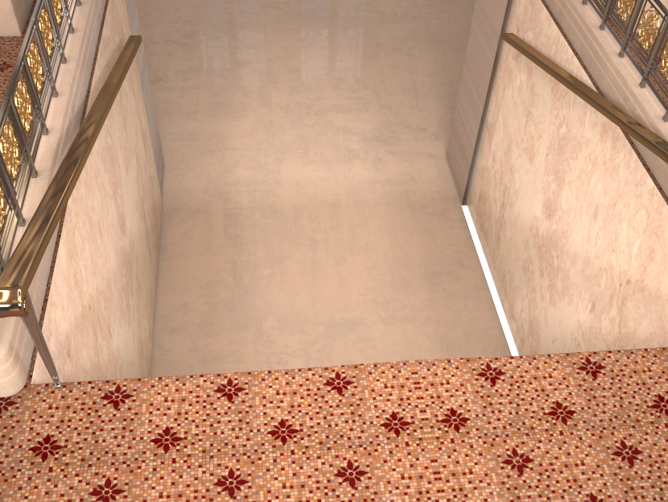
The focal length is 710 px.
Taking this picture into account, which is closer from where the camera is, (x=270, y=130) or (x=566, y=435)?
(x=566, y=435)

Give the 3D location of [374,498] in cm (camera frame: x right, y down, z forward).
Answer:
(19, 115, 319)

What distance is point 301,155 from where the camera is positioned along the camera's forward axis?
10233mm

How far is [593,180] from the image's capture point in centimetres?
598

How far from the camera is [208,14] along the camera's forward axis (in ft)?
43.1

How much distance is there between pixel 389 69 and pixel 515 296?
18.2ft

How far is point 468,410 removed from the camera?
3574 millimetres

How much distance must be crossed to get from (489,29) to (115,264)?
4987mm

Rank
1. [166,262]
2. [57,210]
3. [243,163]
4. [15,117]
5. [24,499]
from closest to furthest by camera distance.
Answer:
[24,499] < [57,210] < [15,117] < [166,262] < [243,163]

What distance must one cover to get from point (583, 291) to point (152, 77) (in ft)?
26.0

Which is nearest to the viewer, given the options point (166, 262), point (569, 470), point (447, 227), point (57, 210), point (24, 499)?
point (24, 499)

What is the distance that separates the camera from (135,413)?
3.48m

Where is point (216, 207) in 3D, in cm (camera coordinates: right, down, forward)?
(-152, -55, 933)

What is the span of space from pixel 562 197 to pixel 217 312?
12.7ft

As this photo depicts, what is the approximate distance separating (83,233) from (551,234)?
4.23 meters

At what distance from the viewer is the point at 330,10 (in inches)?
530

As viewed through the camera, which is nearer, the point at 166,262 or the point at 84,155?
the point at 84,155

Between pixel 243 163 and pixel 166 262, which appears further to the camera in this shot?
pixel 243 163

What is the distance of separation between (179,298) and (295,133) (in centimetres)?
355

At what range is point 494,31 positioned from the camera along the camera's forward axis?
26.8 ft

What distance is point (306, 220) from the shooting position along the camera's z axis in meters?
9.22

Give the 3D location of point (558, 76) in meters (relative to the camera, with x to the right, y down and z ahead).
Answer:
(1.87, -1.44, 6.16)

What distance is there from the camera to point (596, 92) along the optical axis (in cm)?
569
